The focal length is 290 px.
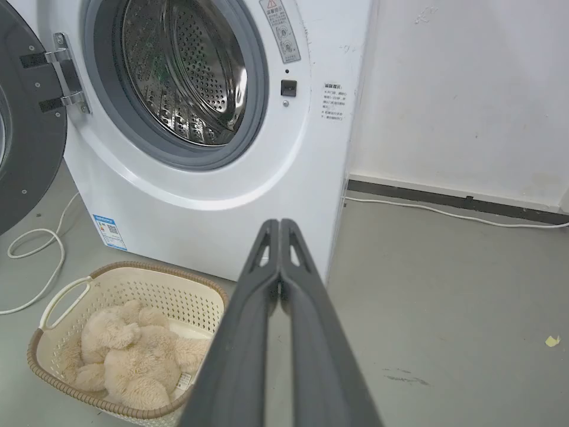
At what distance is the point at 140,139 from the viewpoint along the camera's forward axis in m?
0.557

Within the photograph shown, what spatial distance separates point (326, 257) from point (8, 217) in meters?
0.589

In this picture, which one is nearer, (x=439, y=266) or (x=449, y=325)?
(x=449, y=325)

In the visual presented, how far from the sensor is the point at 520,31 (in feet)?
2.291

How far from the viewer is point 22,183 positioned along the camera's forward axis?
0.493 meters

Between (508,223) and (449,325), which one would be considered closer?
(449,325)

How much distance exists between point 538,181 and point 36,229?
5.165 feet

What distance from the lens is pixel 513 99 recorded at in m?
0.785

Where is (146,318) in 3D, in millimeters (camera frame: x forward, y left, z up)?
(559, 271, -205)

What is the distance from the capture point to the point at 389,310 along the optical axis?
69.2 centimetres

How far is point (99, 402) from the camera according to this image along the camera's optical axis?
15.17 inches

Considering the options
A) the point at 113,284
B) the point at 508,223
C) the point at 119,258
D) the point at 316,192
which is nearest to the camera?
the point at 316,192

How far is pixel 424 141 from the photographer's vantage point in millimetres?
916

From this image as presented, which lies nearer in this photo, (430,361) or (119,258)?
(430,361)

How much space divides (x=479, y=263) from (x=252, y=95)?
761 millimetres

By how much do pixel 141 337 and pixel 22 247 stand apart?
2.105ft

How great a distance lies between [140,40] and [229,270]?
519 mm

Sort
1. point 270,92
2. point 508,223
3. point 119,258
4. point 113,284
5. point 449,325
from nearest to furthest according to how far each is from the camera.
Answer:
point 270,92, point 113,284, point 449,325, point 119,258, point 508,223

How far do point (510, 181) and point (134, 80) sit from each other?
1.072 metres

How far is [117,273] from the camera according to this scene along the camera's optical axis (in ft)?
1.908

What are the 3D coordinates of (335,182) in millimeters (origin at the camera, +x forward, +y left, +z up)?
(463, -80, 49)

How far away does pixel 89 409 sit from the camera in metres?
0.501

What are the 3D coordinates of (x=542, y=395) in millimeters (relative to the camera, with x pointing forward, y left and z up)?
(545, -487, -345)
